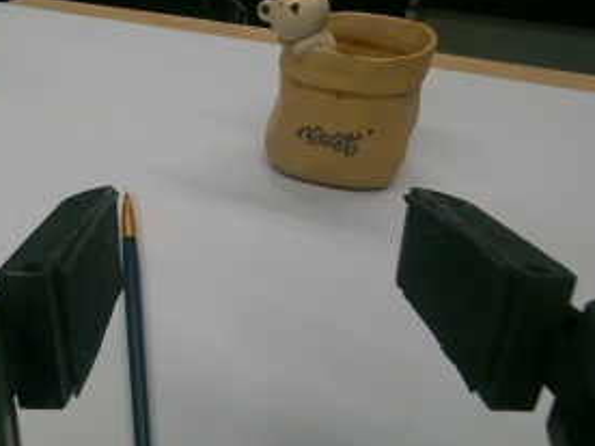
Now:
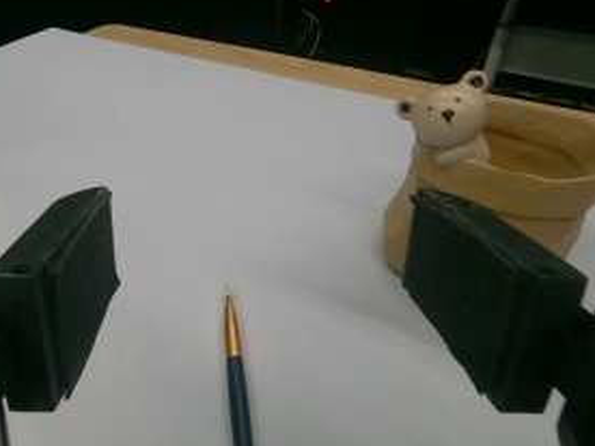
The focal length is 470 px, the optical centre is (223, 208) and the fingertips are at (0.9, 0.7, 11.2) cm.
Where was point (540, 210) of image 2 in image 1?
[377, 87]
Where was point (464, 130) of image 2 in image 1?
[310, 20]
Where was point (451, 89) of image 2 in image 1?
out of view
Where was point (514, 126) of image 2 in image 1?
[366, 34]
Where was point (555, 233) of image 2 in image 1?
[394, 112]
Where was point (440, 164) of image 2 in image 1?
[297, 56]
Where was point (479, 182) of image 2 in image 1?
[327, 67]
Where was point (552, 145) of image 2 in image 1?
[395, 48]
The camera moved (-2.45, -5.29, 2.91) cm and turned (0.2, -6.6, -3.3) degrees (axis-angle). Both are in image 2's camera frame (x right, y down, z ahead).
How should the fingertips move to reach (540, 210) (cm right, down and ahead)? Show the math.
In image 1: (377, 87)
Lens distortion: small
Without the rotation = (377, 87) rotated by (-0.2, 6.6, 3.3) degrees = (447, 94)
Parallax in y = 94 - 210 = -116 px
Pixels from centre = 94 - 208 = -114 px
Depth = (focal length * move down - pixels from centre * move ahead) / parallax = (470 * (-5.29) - (-114) * 2.91) / (-116) = (-2486.3 - (-331.74)) / (-116) = -2154.56 / (-116) = 18.6 cm
Right of the camera: about 12.7 cm
Down from the camera: about 0.1 cm
From the fingertips = (right, down, depth) - fingertips = (12.7, 0.1, 18.6) - (0.9, 0.7, 11.2) = (11.8, -0.6, 7.4) cm
Between the fingers? no
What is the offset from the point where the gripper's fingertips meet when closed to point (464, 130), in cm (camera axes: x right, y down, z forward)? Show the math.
In image 1: (310, 20)
Lens distortion: small
Without the rotation = (310, 20) rotated by (-0.2, 6.6, 3.3) degrees = (378, 23)
Parallax in y = 23 - 130 = -107 px
Pixels from centre = 23 - 208 = -185 px
Depth = (focal length * move down - pixels from centre * move ahead) / parallax = (470 * (-5.29) - (-185) * 2.91) / (-107) = (-2486.3 - (-538.35)) / (-107) = -1947.95 / (-107) = 18.2 cm
Right of the camera = (x - centre x) * depth / focal length = (464 - 223) * 18.2 / 470 = 9.3 cm
Down from the camera = (y - centre y) * depth / focal length = (130 - 208) * 18.2 / 470 = -3.0 cm
From the fingertips = (right, down, depth) - fingertips = (9.3, -3.0, 18.2) - (0.9, 0.7, 11.2) = (8.4, -3.7, 7.0) cm
Between the fingers? no
